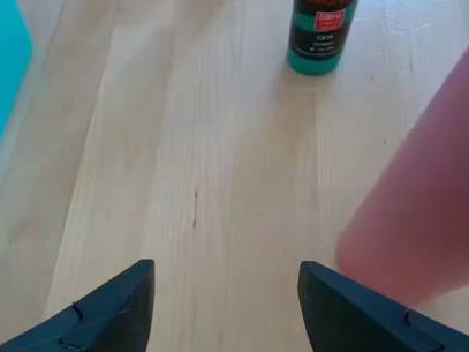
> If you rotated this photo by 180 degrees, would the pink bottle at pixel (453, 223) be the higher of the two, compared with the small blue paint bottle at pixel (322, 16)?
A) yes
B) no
A
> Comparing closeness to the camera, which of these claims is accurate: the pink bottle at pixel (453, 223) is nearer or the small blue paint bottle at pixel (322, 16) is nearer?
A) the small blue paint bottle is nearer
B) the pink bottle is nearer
B
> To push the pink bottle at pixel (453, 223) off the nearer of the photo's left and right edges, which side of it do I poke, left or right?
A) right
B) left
B
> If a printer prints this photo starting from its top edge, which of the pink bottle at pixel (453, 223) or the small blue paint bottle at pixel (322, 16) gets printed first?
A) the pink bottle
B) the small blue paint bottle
B
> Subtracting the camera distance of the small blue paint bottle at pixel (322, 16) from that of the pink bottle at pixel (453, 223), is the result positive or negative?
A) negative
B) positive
A
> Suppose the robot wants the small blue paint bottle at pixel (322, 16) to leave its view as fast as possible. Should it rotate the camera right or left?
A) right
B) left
B
